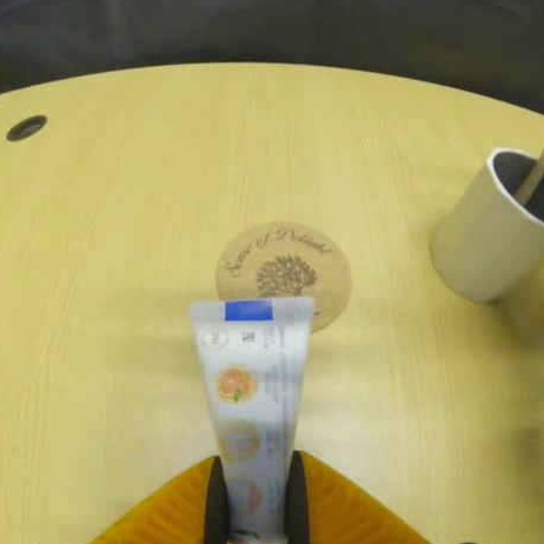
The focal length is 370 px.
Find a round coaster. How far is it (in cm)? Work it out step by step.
Location: (280, 260)
Opposite edges: (225, 249), (350, 291)
Size in pixels = √((350 − 225)² + (291 − 249)²) = 132 px
Real size ≈ 12.2 cm
Distance from the camera = focal length × real size / size in pixels = 370 × 12.2 / 132 = 34.2 cm
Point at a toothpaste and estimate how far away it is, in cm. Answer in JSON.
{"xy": [249, 331], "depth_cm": 11.1}
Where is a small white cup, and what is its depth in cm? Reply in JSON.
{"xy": [499, 237], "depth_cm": 23.7}
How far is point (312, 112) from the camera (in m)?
0.444
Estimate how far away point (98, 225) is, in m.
0.356
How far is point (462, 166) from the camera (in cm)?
40.7
